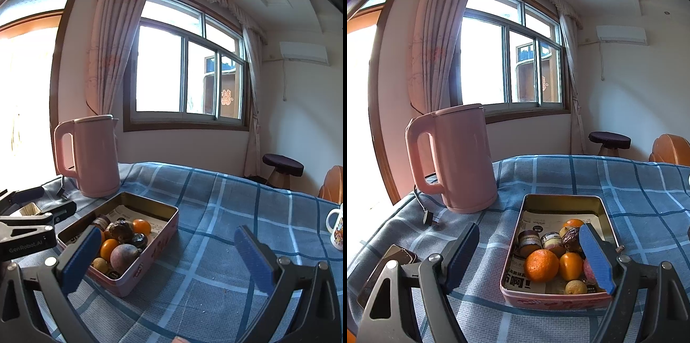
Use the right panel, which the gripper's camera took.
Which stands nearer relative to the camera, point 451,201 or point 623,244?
point 623,244

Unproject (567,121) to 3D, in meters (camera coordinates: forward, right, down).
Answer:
(2.322, 0.740, -0.769)

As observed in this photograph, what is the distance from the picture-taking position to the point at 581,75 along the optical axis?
2222 millimetres

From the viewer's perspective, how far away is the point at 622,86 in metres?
1.873

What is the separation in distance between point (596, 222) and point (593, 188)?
12.9 cm

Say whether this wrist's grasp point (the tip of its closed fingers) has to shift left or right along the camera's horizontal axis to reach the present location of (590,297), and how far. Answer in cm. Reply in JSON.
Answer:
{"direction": "right", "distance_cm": 6.8}

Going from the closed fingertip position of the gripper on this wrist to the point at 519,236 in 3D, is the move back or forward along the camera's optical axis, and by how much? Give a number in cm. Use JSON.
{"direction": "forward", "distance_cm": 10.5}

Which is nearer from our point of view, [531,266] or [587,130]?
[531,266]

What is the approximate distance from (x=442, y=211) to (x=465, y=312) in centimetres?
25.7

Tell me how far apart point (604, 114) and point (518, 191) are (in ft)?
8.243

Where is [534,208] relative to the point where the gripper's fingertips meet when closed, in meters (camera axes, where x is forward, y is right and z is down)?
(0.199, 0.025, 0.033)

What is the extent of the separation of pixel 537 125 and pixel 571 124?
0.928 metres

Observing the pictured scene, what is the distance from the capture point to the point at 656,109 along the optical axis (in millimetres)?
1639

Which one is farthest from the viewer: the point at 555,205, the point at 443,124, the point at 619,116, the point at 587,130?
the point at 587,130

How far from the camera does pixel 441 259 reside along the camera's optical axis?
7.1cm

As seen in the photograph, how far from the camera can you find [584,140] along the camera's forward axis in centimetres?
248.3

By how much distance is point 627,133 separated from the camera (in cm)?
210.7

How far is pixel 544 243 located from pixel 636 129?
2.629m

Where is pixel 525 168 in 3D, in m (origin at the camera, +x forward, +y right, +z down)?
(0.456, 0.020, -0.008)

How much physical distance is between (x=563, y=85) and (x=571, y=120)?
1.912ft

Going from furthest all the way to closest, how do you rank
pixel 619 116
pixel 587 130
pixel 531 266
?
pixel 587 130 → pixel 619 116 → pixel 531 266

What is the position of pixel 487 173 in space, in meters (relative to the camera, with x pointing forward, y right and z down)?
(0.366, -0.070, 0.004)

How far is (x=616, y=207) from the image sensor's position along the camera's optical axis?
0.318 meters

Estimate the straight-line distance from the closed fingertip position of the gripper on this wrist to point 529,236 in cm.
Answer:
11.0

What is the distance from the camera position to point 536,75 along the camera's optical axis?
1690mm

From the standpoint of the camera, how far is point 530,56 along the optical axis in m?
1.576

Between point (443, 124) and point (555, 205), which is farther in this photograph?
point (555, 205)
